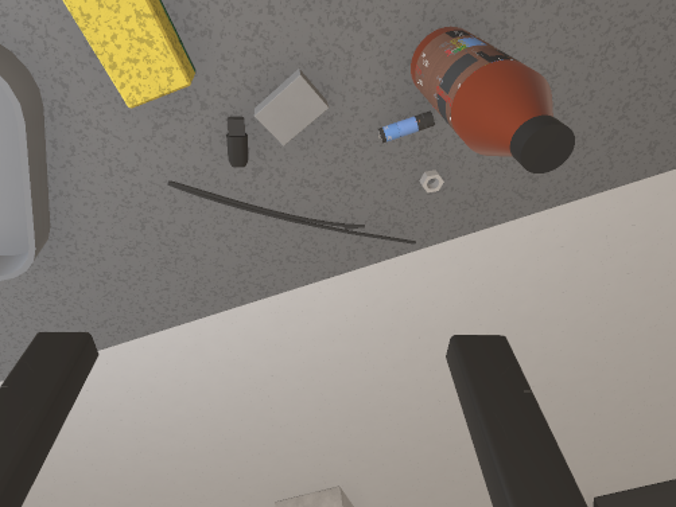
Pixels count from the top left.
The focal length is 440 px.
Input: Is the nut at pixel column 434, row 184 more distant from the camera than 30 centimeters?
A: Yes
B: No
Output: A
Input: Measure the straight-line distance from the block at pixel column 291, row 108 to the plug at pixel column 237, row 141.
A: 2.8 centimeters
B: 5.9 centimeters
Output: B
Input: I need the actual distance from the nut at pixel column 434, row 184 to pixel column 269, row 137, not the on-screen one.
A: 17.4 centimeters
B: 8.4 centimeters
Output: A
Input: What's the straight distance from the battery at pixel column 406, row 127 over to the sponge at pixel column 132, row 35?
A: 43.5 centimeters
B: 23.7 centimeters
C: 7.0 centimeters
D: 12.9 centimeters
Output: B
